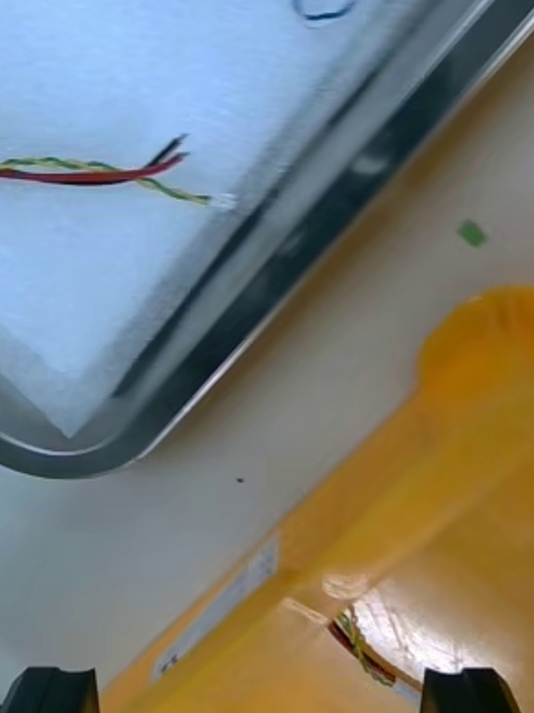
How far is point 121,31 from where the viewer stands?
17.6 cm

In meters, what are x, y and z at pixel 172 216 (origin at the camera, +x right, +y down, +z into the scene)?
(-0.026, -0.038, 0.196)

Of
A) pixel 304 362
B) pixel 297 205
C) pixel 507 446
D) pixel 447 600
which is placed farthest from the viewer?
pixel 447 600

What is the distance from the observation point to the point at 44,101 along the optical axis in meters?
0.185

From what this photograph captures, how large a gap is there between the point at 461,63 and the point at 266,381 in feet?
0.369

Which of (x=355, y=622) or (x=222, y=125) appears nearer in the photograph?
(x=222, y=125)

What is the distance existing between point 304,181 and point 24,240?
0.084 metres

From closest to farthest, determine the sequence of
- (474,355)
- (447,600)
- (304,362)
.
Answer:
(474,355), (304,362), (447,600)

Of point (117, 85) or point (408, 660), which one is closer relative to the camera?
point (117, 85)

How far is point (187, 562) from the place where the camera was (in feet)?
0.873

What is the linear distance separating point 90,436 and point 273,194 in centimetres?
8.6

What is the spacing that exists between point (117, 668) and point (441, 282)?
207 mm

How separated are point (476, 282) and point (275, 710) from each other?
0.194 meters

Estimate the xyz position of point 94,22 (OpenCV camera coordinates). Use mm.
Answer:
(-43, -83, 175)

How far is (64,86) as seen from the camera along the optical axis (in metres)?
0.183

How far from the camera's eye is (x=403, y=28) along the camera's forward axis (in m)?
0.163

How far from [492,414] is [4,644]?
0.790 feet

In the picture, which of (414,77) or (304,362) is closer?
(414,77)

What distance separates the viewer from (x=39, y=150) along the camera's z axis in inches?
7.53

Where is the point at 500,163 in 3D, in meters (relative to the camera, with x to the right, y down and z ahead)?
(0.062, -0.051, 0.190)

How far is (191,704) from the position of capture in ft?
0.653

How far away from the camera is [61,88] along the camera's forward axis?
183mm

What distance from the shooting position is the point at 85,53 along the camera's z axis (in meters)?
0.179
